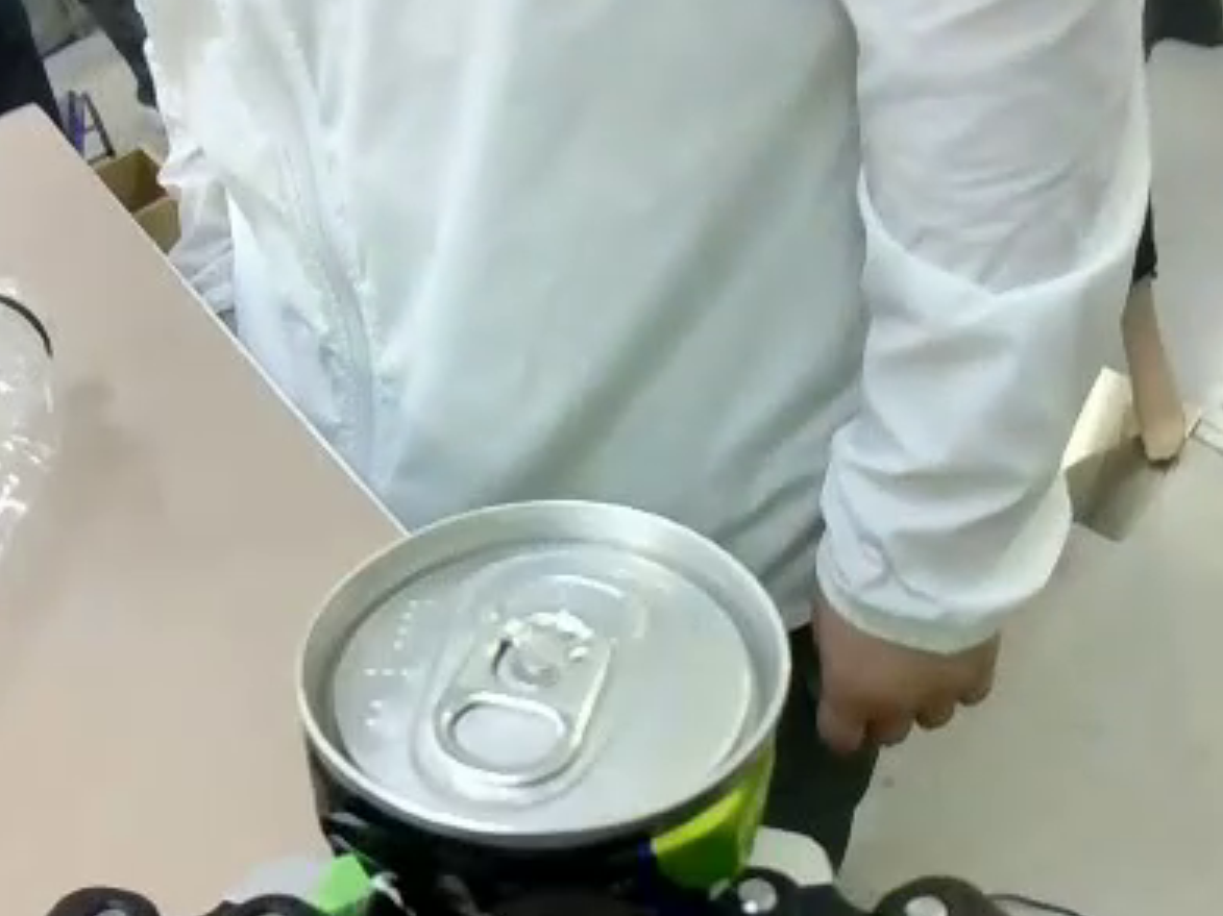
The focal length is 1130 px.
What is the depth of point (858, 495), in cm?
38.8
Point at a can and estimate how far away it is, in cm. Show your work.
Pixel: (542, 686)
Endpoints: (323, 820), (758, 820)
Span in pixels = 758 − 323 = 435 px
Physical span ≈ 4.4 cm
Depth = focal length × physical span / span in pixels = 1130 × 4.4 / 435 = 11.4 cm
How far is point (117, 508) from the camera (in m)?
0.363
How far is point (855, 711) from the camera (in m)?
0.435
